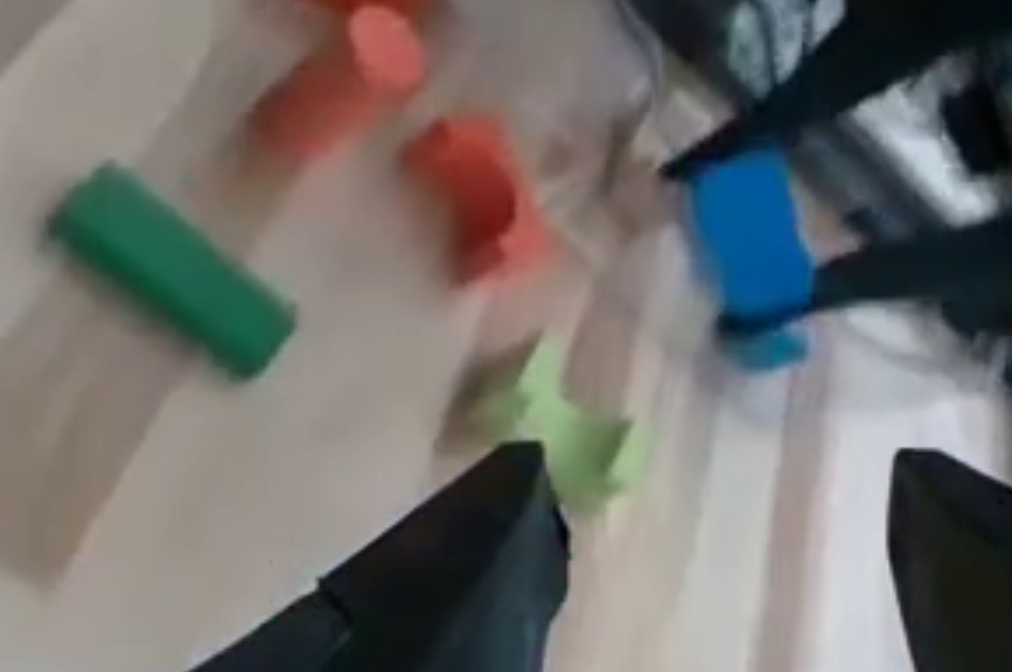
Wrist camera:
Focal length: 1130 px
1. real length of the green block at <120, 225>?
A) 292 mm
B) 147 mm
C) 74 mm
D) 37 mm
C
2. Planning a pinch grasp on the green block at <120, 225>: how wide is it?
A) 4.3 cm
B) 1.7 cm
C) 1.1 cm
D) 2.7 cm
D
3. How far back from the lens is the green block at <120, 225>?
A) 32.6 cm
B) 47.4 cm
A
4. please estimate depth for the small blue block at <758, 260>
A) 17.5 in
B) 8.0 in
B
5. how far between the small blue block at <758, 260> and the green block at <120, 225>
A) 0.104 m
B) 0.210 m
B
